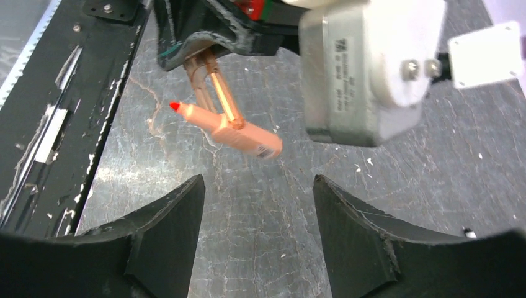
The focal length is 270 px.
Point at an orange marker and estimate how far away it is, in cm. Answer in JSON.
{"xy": [254, 141], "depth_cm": 17.3}
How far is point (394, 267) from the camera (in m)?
0.06
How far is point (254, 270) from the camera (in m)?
0.29
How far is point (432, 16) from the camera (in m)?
0.07
